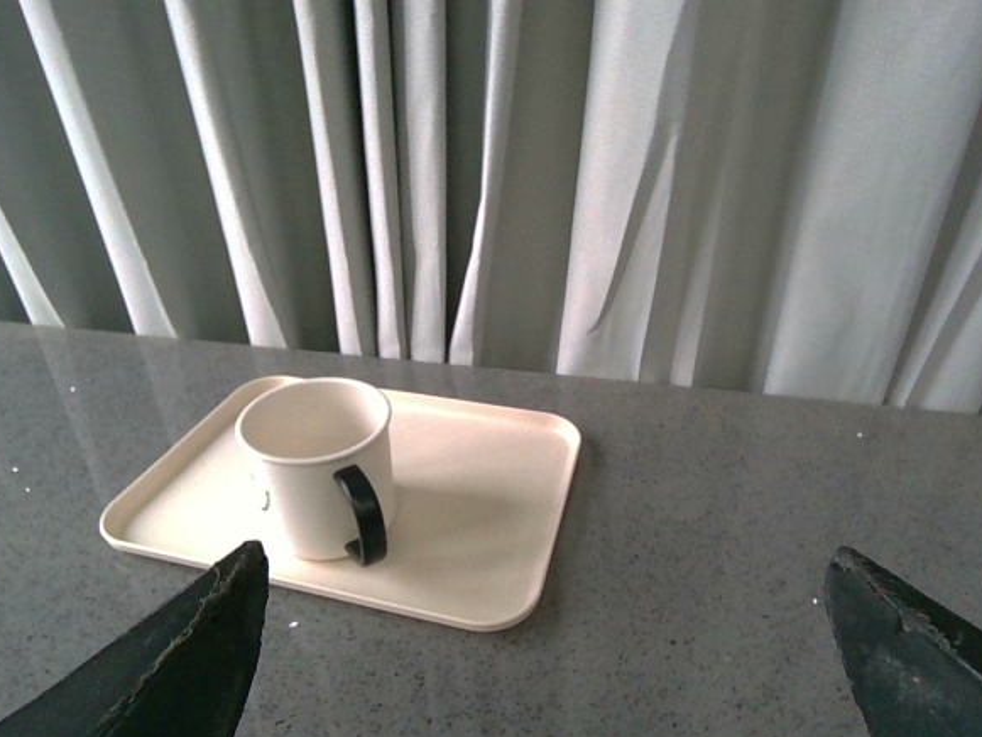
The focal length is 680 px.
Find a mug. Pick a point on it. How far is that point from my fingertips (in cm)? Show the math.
Where the fingertips would meet: at (545, 564), depth ≈ 10.0 cm
Mug: at (313, 435), depth ≈ 46.5 cm
Forward = object depth − fingertip depth = 46.5 − 10.0 = 36.5 cm
Right of the fingertips ≈ -13.1 cm
Down from the fingertips ≈ -0.8 cm
Distance = √(forward² + right² + down²) = √(36.5² + (-13.1)² + (-0.8)²) = 38.8 cm
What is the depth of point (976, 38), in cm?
41.5
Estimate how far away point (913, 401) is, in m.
0.582
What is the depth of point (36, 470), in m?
0.518
